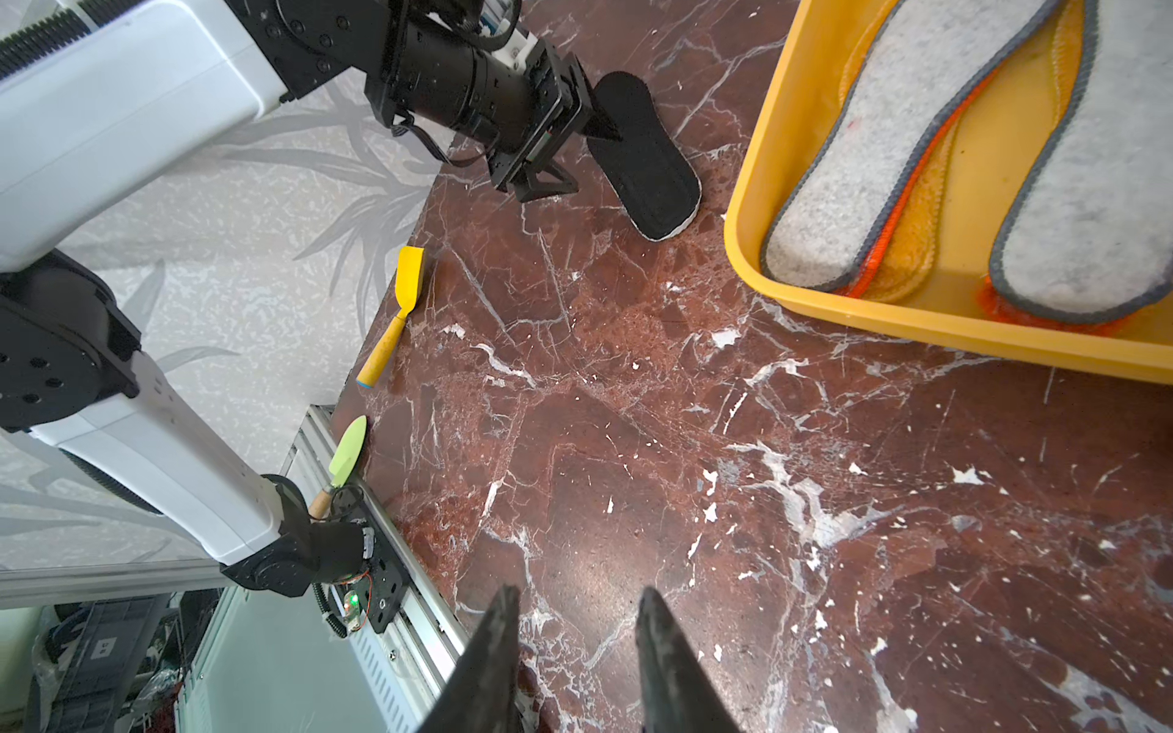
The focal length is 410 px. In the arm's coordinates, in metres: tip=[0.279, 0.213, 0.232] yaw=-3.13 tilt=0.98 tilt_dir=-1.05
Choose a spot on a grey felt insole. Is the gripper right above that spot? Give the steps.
Grey felt insole: at (942, 41)
Going straight down, the gripper lands at: (777, 558)
Gap right in the image ≈ 0.143 m
Gap up in the image ≈ 0.279 m
Image right, in the arm's axes = (cos(yaw), sin(yaw)) = (cos(-3.13), sin(-3.13)) = (-1.000, -0.012)
Image up, in the arm's axes = (-sin(yaw), cos(yaw)) = (0.012, -1.000)
Move = gap right × image right + gap up × image up = 0.143 × (-1.000, -0.012) + 0.279 × (0.012, -1.000) = (-0.140, -0.281) m
Goal = tip + move = (0.279, 0.213) + (-0.140, -0.281) = (0.139, -0.068) m
Length of the move = √((-0.140)² + (-0.281)²) = 0.314 m
Lined up (within 0.02 m)? 0.314 ≥ 0.02, so no
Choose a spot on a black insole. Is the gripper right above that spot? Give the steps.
Black insole: at (654, 179)
Going straight down, the gripper lands at: (777, 558)
Gap right in the image ≈ -0.058 m
Gap up in the image ≈ 0.306 m
Image right, in the arm's axes = (cos(yaw), sin(yaw)) = (cos(-3.13), sin(-3.13)) = (-1.000, -0.012)
Image up, in the arm's axes = (-sin(yaw), cos(yaw)) = (0.012, -1.000)
Move = gap right × image right + gap up × image up = -0.058 × (-1.000, -0.012) + 0.306 × (0.012, -1.000) = (0.062, -0.305) m
Goal = tip + move = (0.279, 0.213) + (0.062, -0.305) = (0.341, -0.092) m
Length of the move = √(0.062² + (-0.305)²) = 0.311 m
Lined up (within 0.02 m)? 0.311 ≥ 0.02, so no
